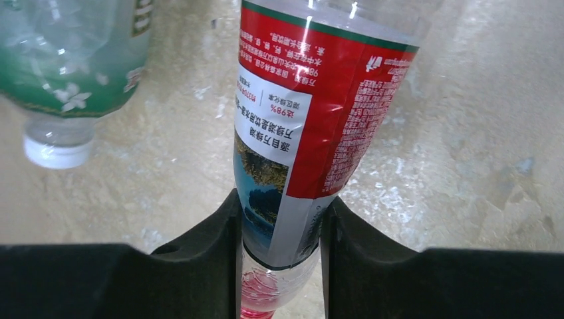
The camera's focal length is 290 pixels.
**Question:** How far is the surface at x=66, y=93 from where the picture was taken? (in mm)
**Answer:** Around 117 mm.

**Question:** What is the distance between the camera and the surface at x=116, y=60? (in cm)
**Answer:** Roughly 12.1 cm from the viewpoint.

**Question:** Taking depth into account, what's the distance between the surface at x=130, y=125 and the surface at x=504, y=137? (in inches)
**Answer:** roughly 8.7 in

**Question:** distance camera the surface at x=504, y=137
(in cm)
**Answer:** Around 14.7 cm.

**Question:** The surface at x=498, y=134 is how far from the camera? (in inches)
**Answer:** It's about 5.8 in away.

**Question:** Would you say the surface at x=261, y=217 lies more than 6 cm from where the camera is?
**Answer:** Yes.

